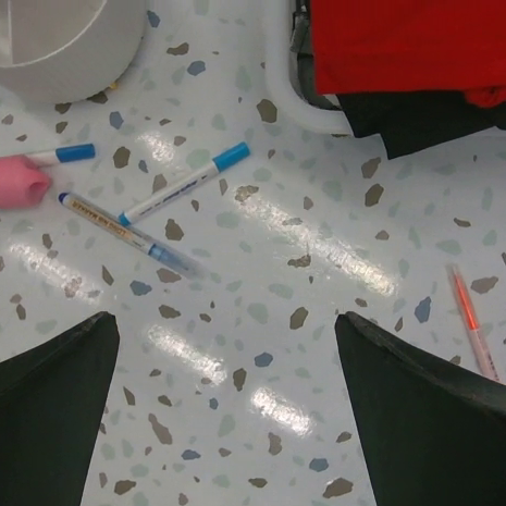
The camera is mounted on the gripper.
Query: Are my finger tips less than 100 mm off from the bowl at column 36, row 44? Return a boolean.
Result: False
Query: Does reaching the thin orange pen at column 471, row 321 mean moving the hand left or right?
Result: From the hand's current position, the thin orange pen at column 471, row 321 is to the right.
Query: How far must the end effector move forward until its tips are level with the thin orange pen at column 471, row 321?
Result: The thin orange pen at column 471, row 321 lies ahead of the gripper tips, along the gripper axis, by 105 mm.
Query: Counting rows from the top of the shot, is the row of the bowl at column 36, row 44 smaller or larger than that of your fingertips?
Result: The row number is smaller for the bowl at column 36, row 44.
